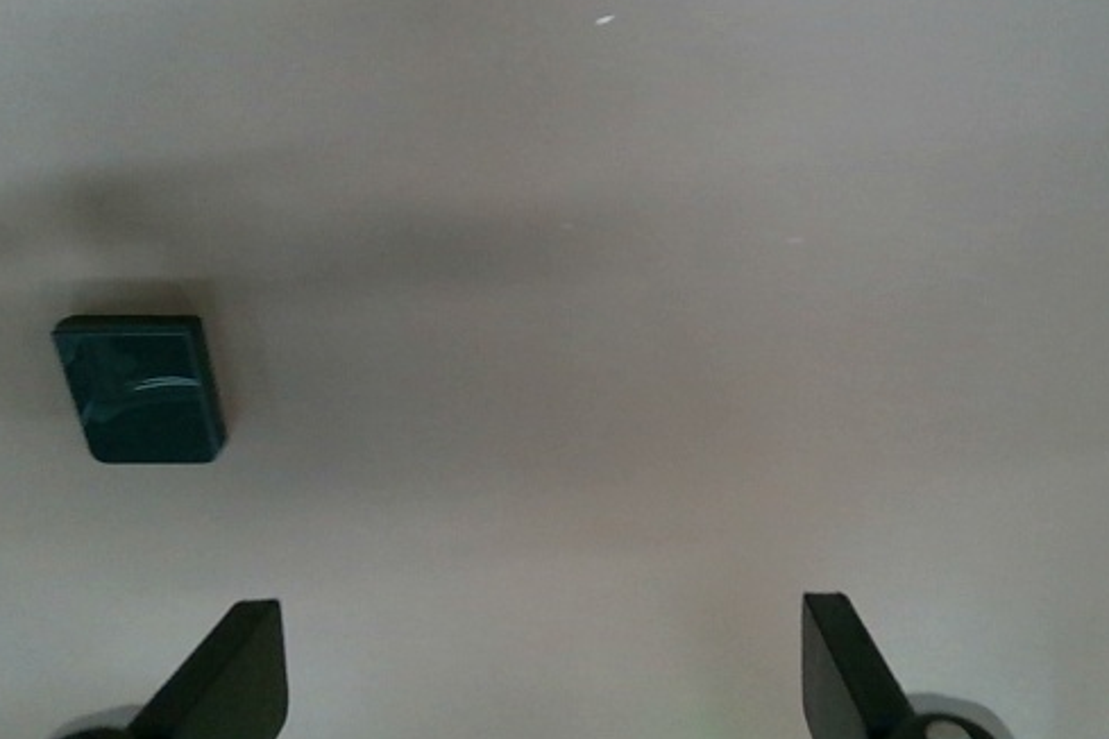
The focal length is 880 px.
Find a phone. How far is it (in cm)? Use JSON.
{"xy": [141, 391], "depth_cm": 44.7}
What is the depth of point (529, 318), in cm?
44.6
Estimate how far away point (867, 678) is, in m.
0.12
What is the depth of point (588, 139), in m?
0.41
